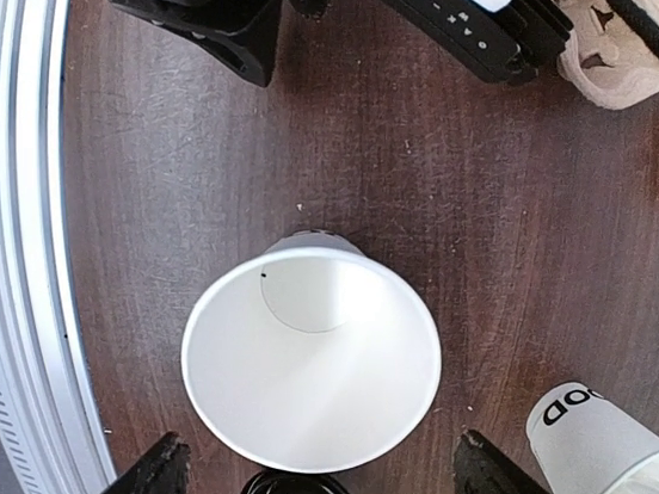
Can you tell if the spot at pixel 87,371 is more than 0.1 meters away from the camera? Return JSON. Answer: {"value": true}
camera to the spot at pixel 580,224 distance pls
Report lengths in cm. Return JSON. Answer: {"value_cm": 23.4}
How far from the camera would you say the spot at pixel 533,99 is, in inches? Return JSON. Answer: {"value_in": 8.5}
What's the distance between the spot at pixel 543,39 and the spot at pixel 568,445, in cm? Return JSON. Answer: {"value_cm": 23.8}
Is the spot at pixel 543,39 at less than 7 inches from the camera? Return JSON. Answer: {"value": true}
